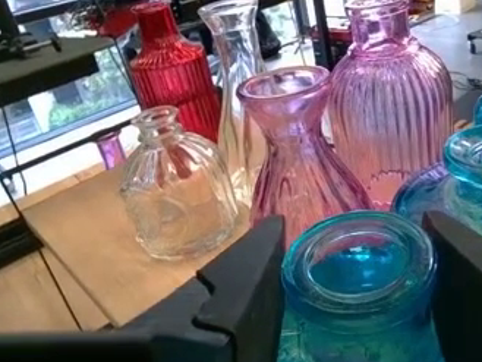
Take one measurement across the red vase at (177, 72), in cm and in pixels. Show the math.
Actual size ≈ 5.7 cm
Opposite edges: (135, 86), (206, 64)
Apparent size = √((206 - 135)² + (86 - 64)²) = 74 px
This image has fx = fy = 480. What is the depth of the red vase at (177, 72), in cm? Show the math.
Depth = focal length × actual size / apparent size = 480 × 5.7 / 74 = 37.0 cm
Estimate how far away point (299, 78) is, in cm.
19.6
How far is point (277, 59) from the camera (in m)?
4.028
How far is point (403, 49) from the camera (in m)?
0.216
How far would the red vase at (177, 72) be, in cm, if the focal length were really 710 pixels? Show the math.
Depth = focal length × actual size / apparent size = 710 × 5.7 / 74 = 54.7 cm
